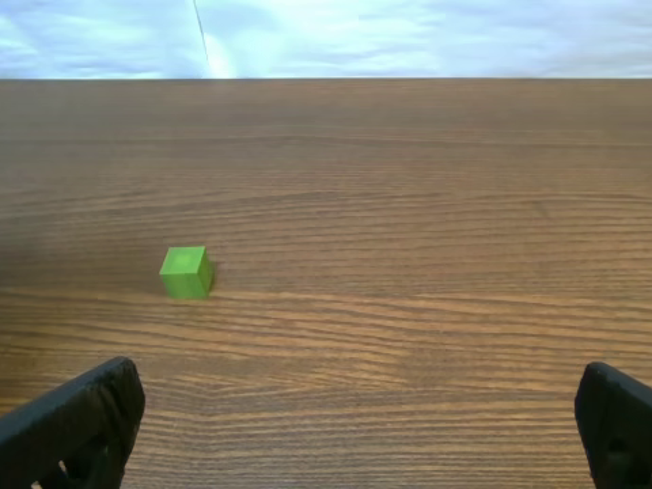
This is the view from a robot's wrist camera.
| true width of the small green plastic cube @ (185, 272) | 3.5 cm |
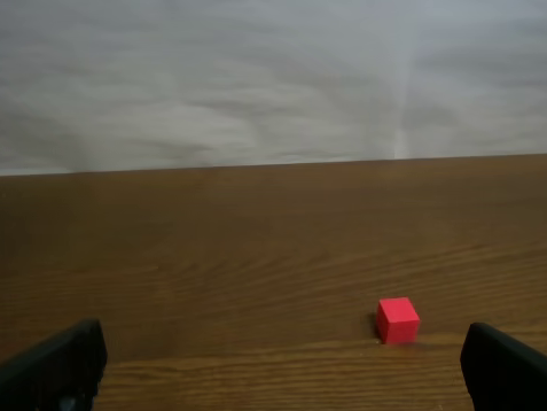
| true width of the red cube @ (397, 317) | 3.5 cm |
